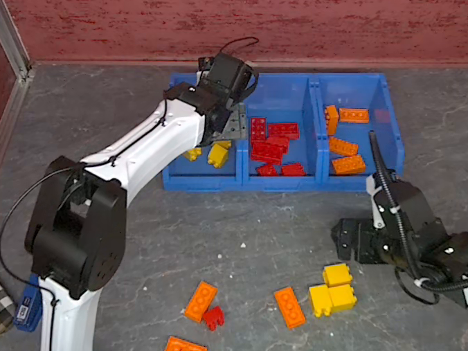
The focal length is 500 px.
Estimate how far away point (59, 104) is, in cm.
117.0
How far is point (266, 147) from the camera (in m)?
1.06
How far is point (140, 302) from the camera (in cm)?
87.9
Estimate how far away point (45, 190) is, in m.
0.54
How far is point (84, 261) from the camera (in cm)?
52.9
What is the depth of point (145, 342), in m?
0.84
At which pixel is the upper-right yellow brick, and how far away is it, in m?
(335, 275), 0.883 m
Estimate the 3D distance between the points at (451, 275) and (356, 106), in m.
0.58
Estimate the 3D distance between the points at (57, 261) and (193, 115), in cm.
23.9
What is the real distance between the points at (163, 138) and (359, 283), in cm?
50.4
